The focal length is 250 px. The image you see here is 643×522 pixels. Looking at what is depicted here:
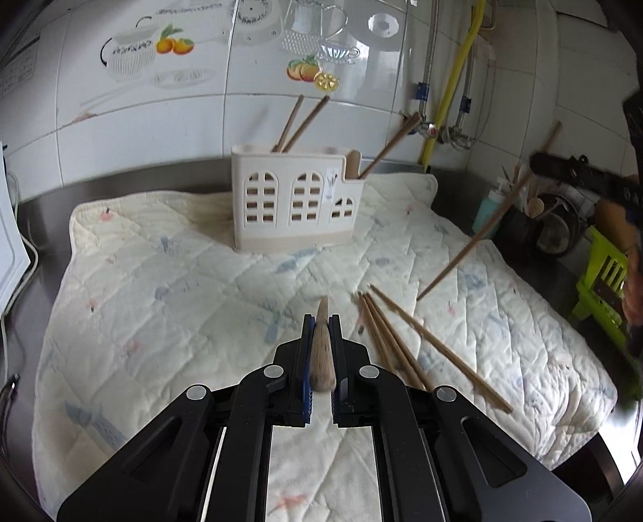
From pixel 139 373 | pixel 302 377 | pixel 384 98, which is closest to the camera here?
pixel 302 377

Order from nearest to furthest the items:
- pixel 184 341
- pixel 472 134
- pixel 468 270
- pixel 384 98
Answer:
pixel 184 341
pixel 468 270
pixel 384 98
pixel 472 134

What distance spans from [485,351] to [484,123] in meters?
0.630

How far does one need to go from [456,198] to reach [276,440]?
2.398ft

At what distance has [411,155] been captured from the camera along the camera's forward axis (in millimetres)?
530

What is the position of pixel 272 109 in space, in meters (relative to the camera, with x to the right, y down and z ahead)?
(-0.083, -0.256, 0.365)

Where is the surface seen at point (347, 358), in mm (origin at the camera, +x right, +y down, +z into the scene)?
(10, 36, 88)

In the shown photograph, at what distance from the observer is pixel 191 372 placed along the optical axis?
0.611 feet

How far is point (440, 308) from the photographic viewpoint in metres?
0.298

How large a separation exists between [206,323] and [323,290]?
0.468 feet

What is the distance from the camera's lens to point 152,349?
0.635 feet

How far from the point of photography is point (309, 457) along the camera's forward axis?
0.145m

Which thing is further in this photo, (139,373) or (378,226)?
(378,226)

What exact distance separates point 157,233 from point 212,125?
0.649 ft

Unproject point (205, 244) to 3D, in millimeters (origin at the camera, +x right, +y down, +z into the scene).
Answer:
(-176, -25, 351)

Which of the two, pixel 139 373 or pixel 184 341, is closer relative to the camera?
pixel 139 373

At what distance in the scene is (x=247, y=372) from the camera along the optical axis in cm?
20.0

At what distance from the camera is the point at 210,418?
0.061m

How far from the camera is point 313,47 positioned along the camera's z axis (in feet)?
1.034

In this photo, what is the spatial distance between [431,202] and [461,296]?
0.346 m

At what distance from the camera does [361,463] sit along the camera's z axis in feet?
0.469

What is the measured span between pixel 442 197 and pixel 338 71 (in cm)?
43.1
